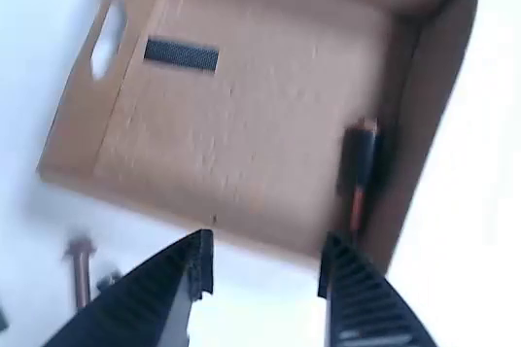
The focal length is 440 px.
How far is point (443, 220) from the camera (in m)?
0.281
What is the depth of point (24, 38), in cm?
29.5
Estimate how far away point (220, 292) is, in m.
0.283
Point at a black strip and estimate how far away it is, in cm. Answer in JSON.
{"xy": [169, 52], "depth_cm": 29.0}
